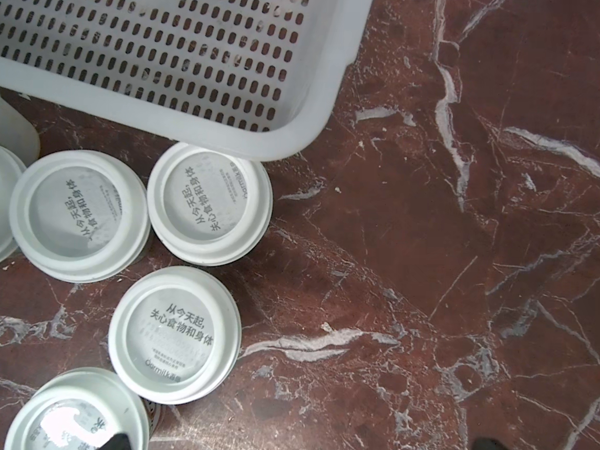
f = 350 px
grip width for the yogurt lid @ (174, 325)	6.9 cm
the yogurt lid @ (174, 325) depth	20.2 cm
